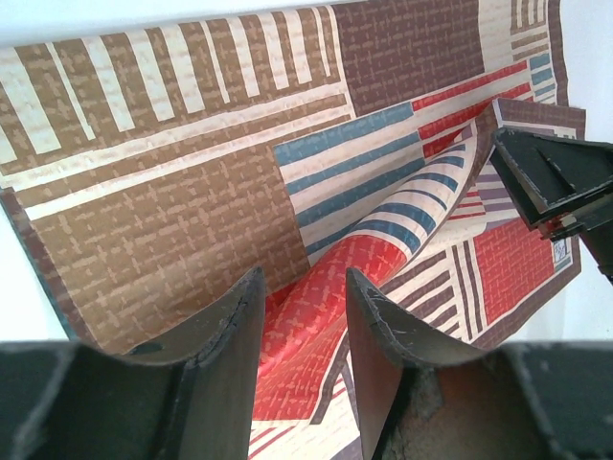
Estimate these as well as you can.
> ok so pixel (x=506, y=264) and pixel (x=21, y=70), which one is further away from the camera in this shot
pixel (x=506, y=264)
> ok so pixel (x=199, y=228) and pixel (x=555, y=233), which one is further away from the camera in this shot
pixel (x=555, y=233)
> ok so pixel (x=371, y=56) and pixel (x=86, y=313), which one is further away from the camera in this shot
pixel (x=371, y=56)
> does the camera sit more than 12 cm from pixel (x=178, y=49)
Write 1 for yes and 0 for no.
1
